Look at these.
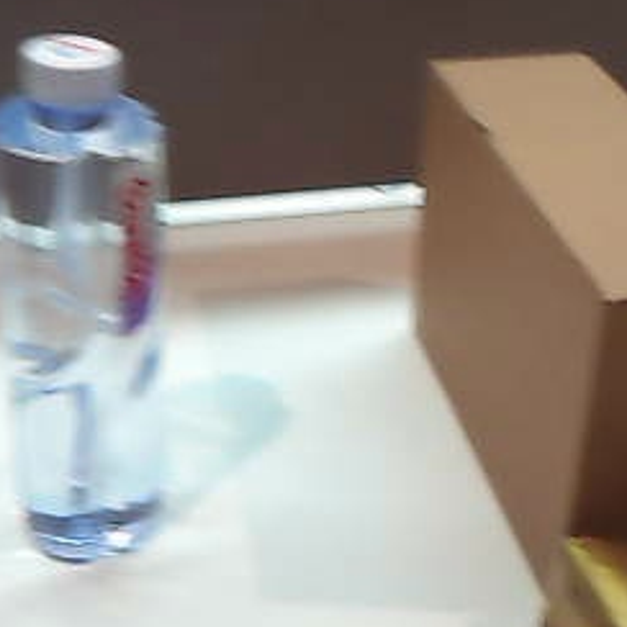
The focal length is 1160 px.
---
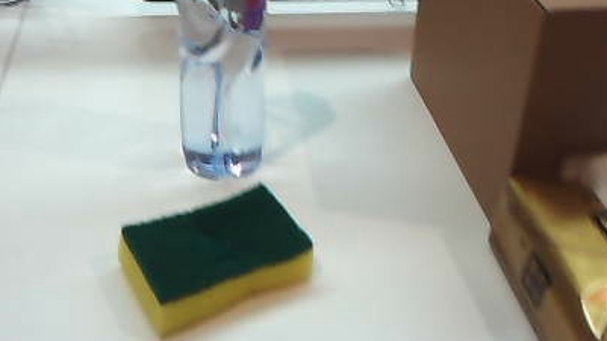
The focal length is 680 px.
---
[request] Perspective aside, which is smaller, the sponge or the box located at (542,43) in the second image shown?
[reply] The sponge
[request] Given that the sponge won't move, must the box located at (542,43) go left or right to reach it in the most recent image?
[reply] Left
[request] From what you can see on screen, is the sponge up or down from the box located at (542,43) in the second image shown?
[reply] Down
